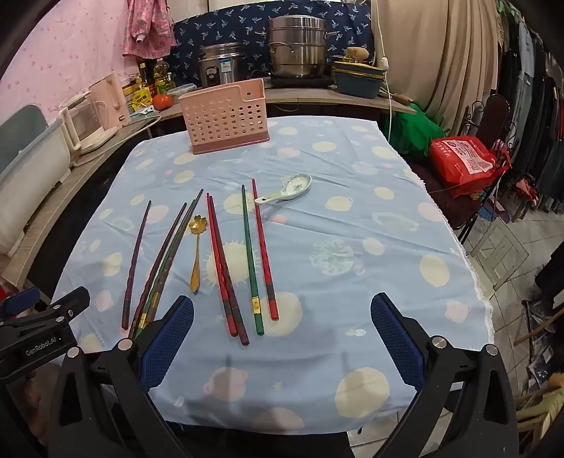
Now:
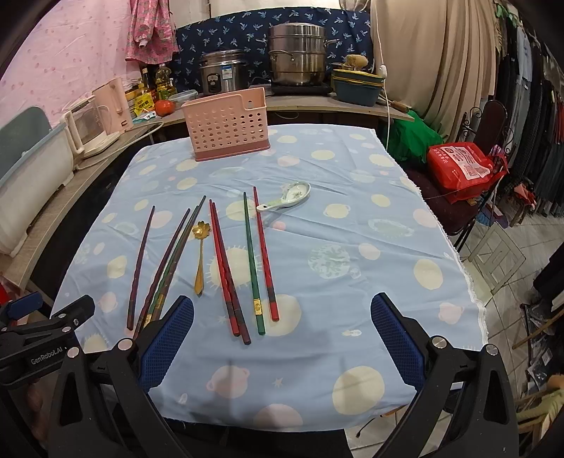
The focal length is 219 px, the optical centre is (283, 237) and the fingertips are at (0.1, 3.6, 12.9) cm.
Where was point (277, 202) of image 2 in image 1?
[277, 194]
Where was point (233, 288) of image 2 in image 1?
[231, 285]
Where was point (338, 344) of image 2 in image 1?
[341, 345]
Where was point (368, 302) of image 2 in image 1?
[369, 302]
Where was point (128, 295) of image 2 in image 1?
[123, 293]
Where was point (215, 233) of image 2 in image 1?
[212, 227]
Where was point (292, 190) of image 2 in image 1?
[292, 182]
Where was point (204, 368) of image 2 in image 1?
[201, 369]
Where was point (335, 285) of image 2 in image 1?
[337, 282]
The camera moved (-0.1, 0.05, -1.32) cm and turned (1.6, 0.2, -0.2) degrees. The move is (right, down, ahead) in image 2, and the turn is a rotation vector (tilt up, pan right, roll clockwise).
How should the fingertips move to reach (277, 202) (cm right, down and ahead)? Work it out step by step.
Same point in image 1: (277, 194)
Lens distortion: small
Corrected for the turn = (277, 194) rotated by (-1.6, -0.2, 0.2) degrees = (276, 200)
Disparity in y = 200 - 202 = -2 px, too small to triangulate
Estimated depth ≈ 34.1 cm
Right of the camera = (x - centre x) × depth / focal length = (277 - 283) × 34.1 / 219 = -0.9 cm
Down from the camera = (y - centre y) × depth / focal length = (202 - 237) × 34.1 / 219 = -5.4 cm
From the fingertips = (right, down, depth) - fingertips = (-0.9, -5.4, 34.1) - (0.1, 3.6, 12.9) = (-1.0, -9.0, 21.2) cm
Is that point where the fingertips would close? no
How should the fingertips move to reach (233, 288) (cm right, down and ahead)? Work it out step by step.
Same point in image 1: (231, 285)
Lens distortion: small
Corrected for the turn = (231, 285) rotated by (-1.6, -0.2, 0.2) degrees = (230, 291)
Disparity in x = 230 - 233 = -3 px, too small to triangulate
Estimated depth ≈ 24.0 cm
Right of the camera ≈ -5.7 cm
Down from the camera ≈ 5.8 cm
From the fingertips = (right, down, depth) - fingertips = (-5.7, 5.8, 24.0) - (0.1, 3.6, 12.9) = (-5.8, 2.2, 11.1) cm
Is that point where the fingertips would close? no
